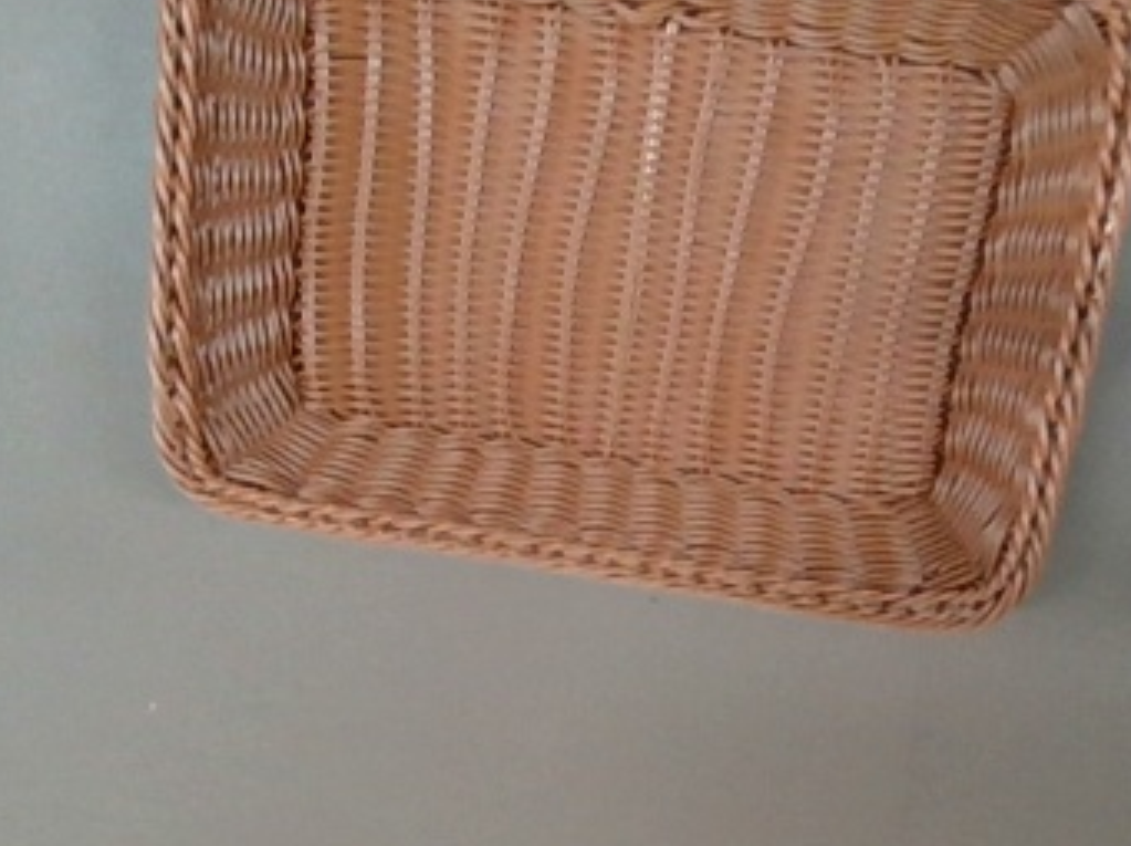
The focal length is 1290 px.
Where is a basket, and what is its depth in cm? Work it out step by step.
Pixel: (638, 227)
Edges: (161, 148), (1103, 305)
Size in the image = √((1103 - 161)² + (305 - 148)²) = 955 px
True size ≈ 34.5 cm
Depth = focal length · true size / size in the image = 1290 · 34.5 / 955 = 46.6 cm
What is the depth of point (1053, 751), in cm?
58.1
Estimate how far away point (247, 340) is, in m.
0.51
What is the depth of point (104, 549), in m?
0.57
